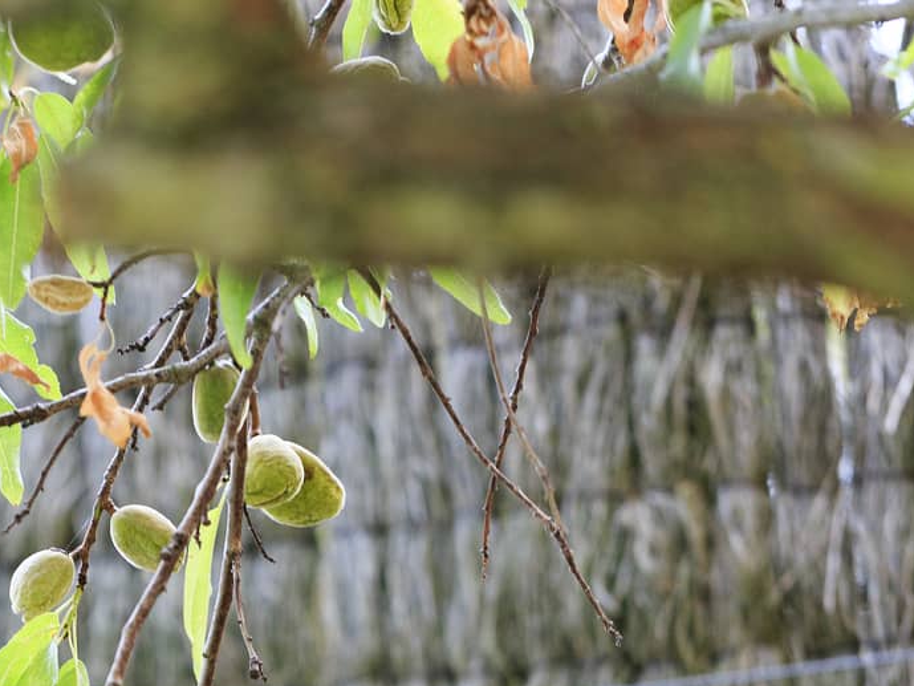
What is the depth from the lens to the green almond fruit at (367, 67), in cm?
192.6
